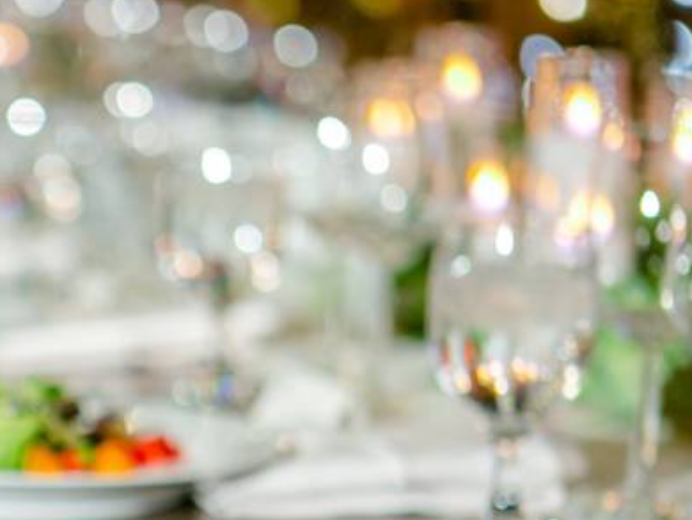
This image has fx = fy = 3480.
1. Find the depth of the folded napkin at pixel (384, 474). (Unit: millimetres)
Close to 1669 millimetres.
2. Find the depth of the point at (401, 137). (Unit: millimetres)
Close to 1997 millimetres.
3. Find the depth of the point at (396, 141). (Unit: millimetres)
Close to 2000 millimetres.
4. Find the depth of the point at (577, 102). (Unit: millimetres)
Close to 1804 millimetres.
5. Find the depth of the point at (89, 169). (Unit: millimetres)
Close to 2536 millimetres.
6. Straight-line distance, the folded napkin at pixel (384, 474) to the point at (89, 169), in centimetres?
Somewhere around 90.5 centimetres.
